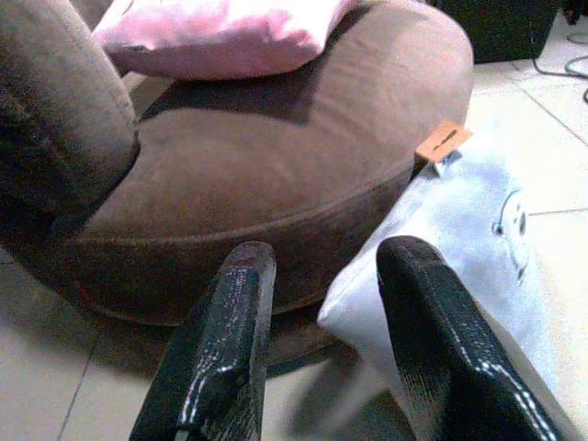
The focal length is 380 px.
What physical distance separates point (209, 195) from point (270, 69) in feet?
0.467

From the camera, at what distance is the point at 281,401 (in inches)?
22.76

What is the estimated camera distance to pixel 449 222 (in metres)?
0.334

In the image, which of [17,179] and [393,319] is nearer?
[393,319]

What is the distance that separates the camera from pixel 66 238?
1.268 ft

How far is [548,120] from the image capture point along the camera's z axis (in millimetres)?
1039

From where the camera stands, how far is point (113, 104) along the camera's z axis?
35.0cm

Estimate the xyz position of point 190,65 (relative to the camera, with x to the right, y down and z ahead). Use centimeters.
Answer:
(-11.3, -16.9, 40.5)

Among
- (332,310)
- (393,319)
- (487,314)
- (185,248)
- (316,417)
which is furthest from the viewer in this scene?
(316,417)

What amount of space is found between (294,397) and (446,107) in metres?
0.466

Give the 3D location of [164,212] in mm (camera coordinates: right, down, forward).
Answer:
(-125, -9, 361)

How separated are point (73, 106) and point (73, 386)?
1.760 ft

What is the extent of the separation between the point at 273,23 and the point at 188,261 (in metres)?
0.236

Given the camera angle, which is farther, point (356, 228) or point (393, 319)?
point (356, 228)

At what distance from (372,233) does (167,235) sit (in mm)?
209

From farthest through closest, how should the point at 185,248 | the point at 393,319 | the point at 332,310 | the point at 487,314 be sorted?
the point at 185,248
the point at 332,310
the point at 393,319
the point at 487,314

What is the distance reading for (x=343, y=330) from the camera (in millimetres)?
300

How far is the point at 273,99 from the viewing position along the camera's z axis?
0.414 meters

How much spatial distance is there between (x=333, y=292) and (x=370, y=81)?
258 mm

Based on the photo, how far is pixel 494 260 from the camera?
337 mm

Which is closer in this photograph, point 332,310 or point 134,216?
point 332,310

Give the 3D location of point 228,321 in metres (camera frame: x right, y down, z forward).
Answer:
(-0.011, 0.017, 0.064)

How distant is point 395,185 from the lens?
38.5 cm
